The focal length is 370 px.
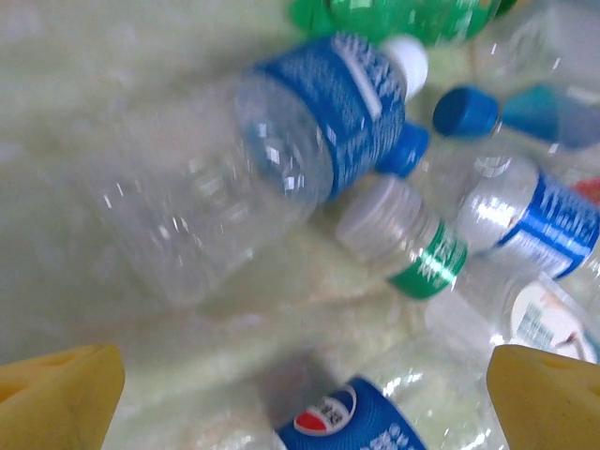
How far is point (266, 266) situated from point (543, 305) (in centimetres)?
12.9

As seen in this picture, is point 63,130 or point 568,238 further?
point 568,238

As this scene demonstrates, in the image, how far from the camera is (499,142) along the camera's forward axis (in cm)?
20.0

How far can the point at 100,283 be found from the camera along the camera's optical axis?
149 mm

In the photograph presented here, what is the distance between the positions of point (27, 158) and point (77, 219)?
0.031 meters

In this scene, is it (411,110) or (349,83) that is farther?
(411,110)

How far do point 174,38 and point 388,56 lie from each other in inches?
4.07

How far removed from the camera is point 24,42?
0.153 m

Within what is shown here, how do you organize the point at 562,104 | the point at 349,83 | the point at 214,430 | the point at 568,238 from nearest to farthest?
the point at 349,83 < the point at 214,430 < the point at 568,238 < the point at 562,104

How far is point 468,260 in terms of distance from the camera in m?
0.187

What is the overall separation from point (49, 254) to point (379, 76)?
0.147 m

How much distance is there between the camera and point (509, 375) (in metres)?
0.086

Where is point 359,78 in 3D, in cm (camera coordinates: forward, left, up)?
(13.7, -2.2, 5.5)

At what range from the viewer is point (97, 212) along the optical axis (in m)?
0.152

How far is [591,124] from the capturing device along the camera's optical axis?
227 millimetres

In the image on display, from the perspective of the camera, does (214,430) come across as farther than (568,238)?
No

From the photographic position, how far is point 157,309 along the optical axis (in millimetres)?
155

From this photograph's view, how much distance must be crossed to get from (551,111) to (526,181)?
82 mm

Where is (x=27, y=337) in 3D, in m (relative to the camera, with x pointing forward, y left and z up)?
(0.136, 0.102, -0.042)

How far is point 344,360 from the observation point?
184 millimetres

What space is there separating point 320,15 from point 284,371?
0.172 m

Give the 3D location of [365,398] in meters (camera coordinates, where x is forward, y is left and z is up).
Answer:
(0.145, -0.026, -0.069)

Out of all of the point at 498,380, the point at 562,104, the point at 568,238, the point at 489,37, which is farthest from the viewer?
the point at 489,37
